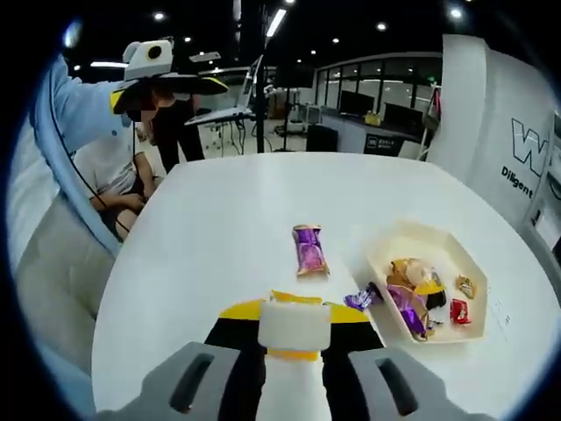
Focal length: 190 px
[request] Between the spot at column 226, row 127 and the spot at column 297, row 302, which is at greater depth?
[reply] The spot at column 226, row 127 is farther.
[request] What's the camera depth reading for the spot at column 176, row 286? No need to be exact.
[reply] It's about 182 mm away.
[request] I want to know how far the spot at column 153, row 219 is from the spot at column 351, row 287. No need to be exact.
[reply] That's roughly 347 mm.
[request] What is the depth value of the spot at column 166, row 302? No need to be exact.
[reply] 163 mm.
[request] Depth estimate for the spot at column 153, row 219, please. No need to be exact.
[reply] The camera is 280 mm from the spot at column 153, row 219.
[request] Is the spot at column 206, row 285 less than 140 mm out from the lens?
[reply] No
